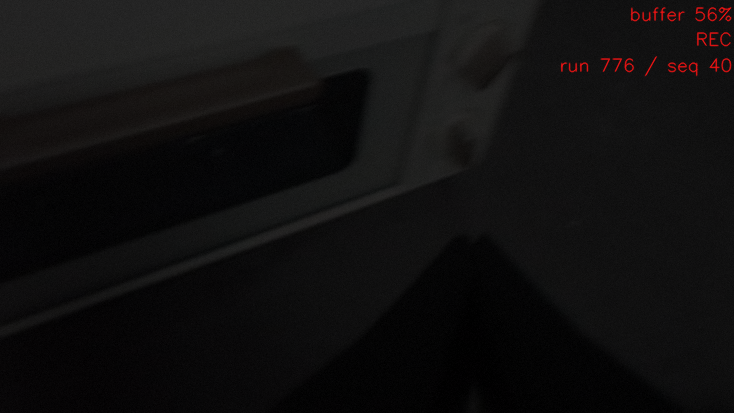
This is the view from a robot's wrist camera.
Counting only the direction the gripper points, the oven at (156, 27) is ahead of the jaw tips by 220mm.
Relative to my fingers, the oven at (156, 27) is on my left.
